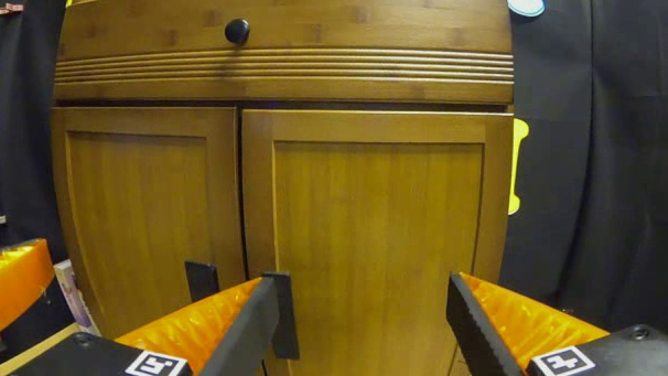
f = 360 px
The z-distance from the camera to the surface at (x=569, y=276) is 98 cm.
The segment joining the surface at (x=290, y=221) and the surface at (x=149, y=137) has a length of 18 cm.
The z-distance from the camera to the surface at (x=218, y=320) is 12 cm.
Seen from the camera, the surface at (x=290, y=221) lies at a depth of 36 cm.
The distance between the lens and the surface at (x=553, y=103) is 87 cm.
